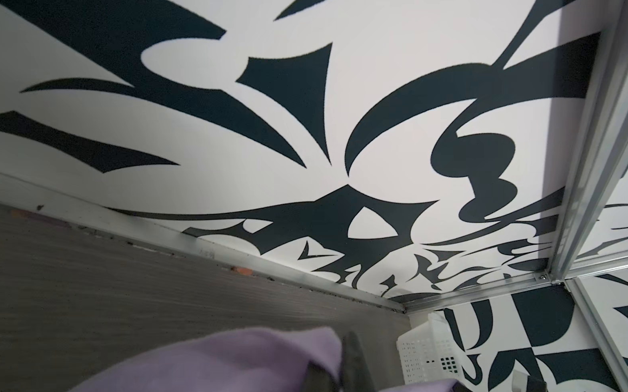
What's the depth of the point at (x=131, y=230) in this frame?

Close to 0.283 m.

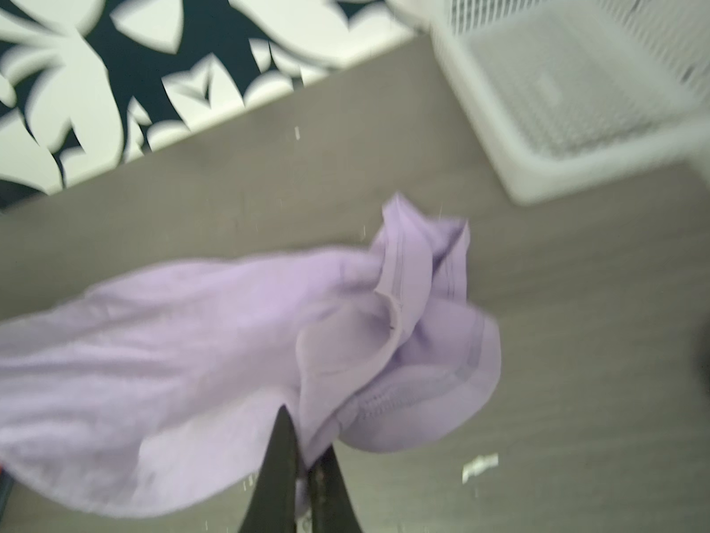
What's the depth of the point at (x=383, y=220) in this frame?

Close to 0.383 m.

